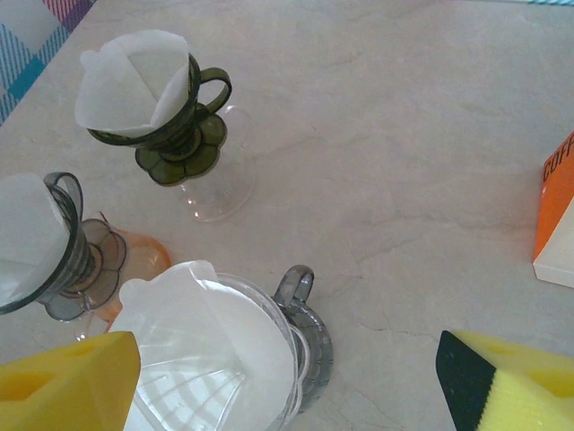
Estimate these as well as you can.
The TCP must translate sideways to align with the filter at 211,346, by 0.050 metres to the left.
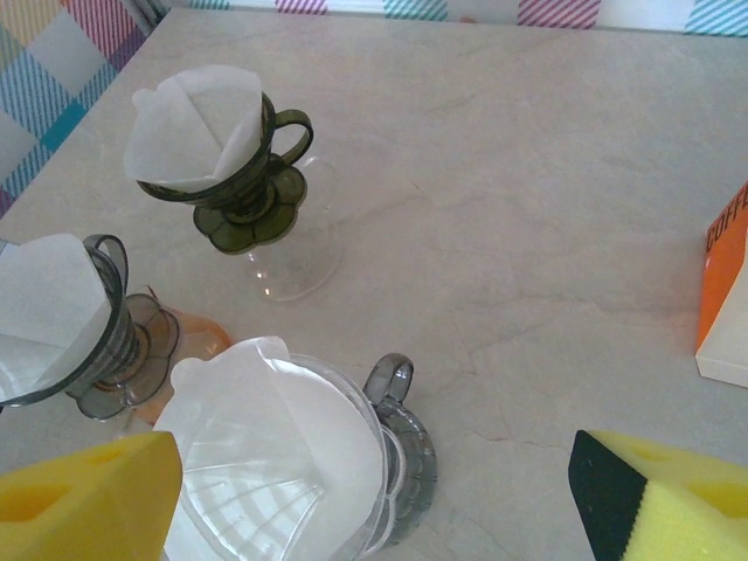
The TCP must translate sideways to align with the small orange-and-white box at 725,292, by 0.235 metres to the right.
